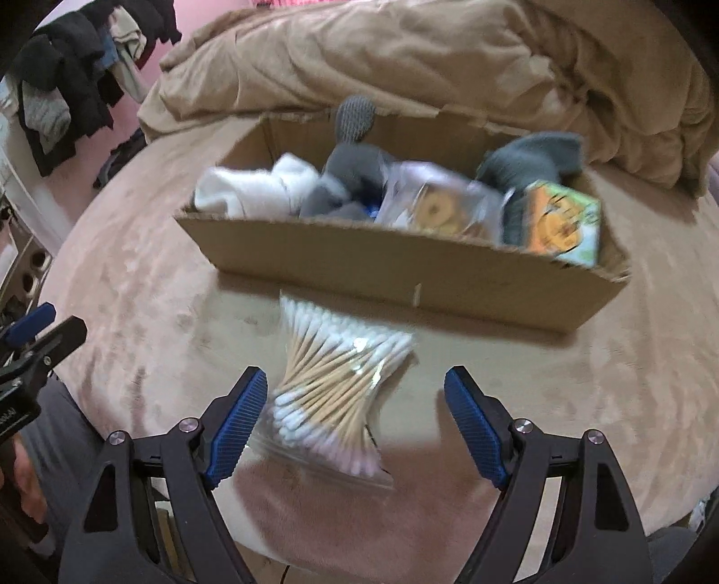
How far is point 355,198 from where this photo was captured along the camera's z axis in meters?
0.164

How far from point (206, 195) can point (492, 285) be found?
0.166m

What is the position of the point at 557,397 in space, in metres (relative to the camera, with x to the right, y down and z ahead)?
(0.122, 0.062, 0.125)

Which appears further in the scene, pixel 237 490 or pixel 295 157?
pixel 295 157

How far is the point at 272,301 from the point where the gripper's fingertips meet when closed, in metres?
0.080

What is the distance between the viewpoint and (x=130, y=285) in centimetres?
20.7

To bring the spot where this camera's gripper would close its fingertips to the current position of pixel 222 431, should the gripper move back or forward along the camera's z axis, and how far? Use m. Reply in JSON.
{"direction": "back", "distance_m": 0.057}

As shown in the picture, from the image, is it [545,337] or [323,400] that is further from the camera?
[545,337]

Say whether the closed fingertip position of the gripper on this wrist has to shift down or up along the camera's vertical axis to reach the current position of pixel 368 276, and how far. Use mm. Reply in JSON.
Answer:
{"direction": "up", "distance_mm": 46}

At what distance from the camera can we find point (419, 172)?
0.146 metres

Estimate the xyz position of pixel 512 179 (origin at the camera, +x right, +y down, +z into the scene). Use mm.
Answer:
(101, -74, 147)

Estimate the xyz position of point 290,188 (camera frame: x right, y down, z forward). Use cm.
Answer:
(-4.3, -7.0, 17.0)

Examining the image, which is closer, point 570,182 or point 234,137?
point 570,182

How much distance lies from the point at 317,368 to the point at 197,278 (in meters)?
0.139

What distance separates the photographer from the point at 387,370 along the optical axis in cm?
12.1

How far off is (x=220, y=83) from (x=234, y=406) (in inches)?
20.77

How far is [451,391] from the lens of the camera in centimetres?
11.2

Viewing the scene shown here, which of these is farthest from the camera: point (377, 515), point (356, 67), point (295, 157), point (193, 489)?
point (356, 67)

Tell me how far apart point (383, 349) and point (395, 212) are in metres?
0.065

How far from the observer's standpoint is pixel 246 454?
5.28 inches

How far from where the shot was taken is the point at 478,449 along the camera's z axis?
77 millimetres

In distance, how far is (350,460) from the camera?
10.7cm

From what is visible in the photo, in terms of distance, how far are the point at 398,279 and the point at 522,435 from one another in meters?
0.093

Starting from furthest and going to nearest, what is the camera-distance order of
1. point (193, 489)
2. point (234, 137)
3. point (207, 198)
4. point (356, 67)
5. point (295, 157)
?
point (234, 137)
point (356, 67)
point (295, 157)
point (207, 198)
point (193, 489)

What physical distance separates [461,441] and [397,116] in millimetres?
216

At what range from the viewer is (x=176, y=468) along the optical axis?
53 mm

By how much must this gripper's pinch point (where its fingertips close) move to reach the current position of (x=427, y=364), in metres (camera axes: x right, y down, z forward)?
(0.039, 0.002, 0.019)
